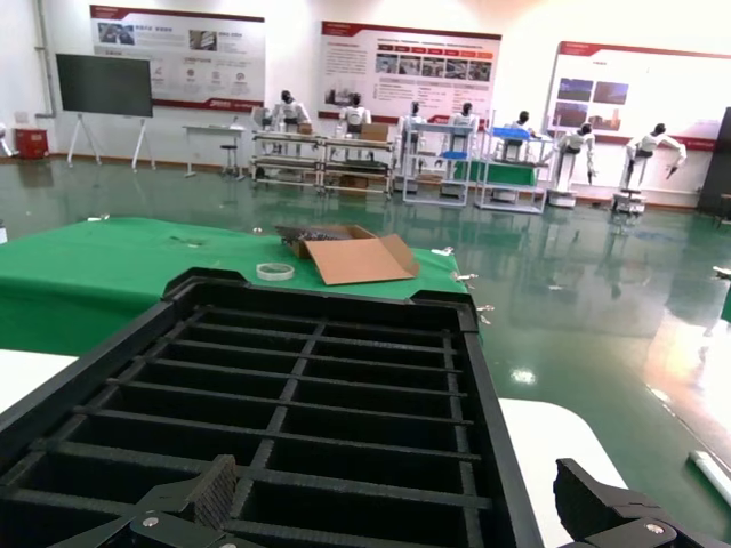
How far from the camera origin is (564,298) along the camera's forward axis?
10.319 ft

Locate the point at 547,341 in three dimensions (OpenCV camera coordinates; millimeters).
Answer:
(1005, 363, 2496)

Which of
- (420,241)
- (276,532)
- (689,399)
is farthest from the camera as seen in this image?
(420,241)

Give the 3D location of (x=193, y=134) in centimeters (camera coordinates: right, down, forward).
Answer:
(-251.4, -206.2, 642.1)

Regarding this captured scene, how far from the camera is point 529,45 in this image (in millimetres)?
5743

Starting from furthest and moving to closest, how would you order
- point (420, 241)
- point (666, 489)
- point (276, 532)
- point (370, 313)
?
point (420, 241), point (666, 489), point (370, 313), point (276, 532)

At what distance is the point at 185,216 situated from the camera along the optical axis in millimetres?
4374

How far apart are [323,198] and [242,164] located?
1.540 metres

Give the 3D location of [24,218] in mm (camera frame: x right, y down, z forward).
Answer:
(-3018, -514, 3889)

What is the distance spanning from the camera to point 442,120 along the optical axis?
603.0 centimetres

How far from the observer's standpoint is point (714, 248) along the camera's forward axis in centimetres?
483.2

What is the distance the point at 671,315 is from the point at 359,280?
2942mm

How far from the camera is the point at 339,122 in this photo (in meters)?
5.888

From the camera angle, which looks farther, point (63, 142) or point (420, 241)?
point (63, 142)

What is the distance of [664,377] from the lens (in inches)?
87.65

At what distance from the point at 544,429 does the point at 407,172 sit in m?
5.390

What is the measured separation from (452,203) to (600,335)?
3.363 meters

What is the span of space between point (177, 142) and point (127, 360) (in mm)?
6950

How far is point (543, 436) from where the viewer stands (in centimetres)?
49.2

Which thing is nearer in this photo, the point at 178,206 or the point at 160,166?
the point at 178,206

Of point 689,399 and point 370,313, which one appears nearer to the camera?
point 370,313

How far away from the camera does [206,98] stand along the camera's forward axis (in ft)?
20.770

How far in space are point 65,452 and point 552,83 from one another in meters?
6.670
